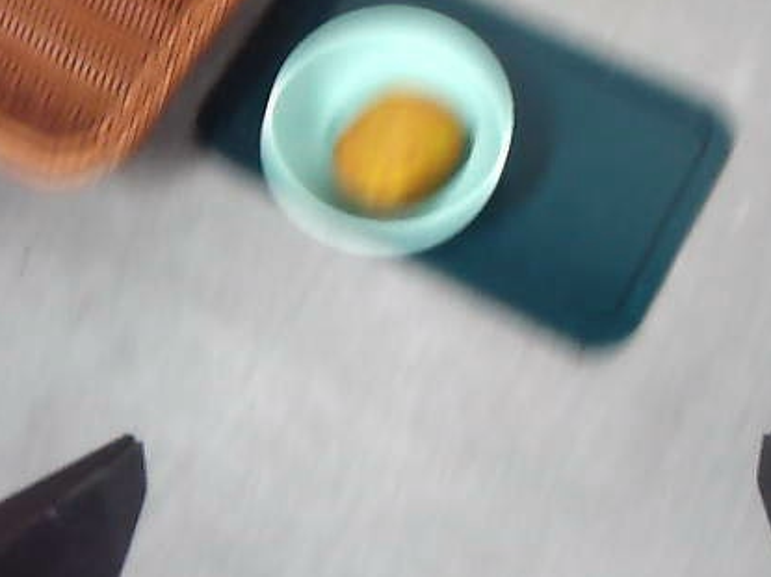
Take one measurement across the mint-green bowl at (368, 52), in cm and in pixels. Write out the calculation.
Real span ≈ 11.8 cm
Edge pixels: (271, 101), (505, 160)
Apparent span = √((505 − 271)² + (160 − 101)²) = 241 px
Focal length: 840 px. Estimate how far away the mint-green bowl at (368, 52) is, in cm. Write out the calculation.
Depth = focal length × real span / apparent span = 840 × 11.8 / 241 = 41.1 cm
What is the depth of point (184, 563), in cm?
40.9
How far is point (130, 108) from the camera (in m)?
0.41
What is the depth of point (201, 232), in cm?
45.4
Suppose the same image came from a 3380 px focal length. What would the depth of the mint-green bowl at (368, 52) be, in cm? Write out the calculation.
Depth = focal length × real span / apparent span = 3380 × 11.8 / 241 = 165.5 cm
